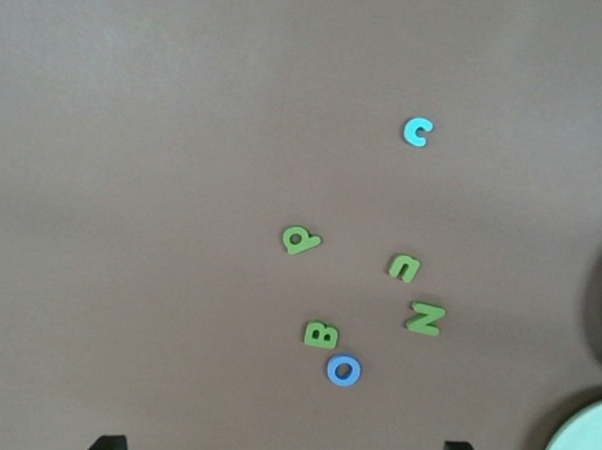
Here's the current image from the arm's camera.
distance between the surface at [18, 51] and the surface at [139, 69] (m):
0.103
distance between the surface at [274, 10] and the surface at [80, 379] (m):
0.399
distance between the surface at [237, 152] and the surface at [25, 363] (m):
0.302
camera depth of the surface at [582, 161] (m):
0.496
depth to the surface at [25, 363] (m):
0.532
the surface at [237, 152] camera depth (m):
0.493
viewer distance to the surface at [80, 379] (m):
0.536
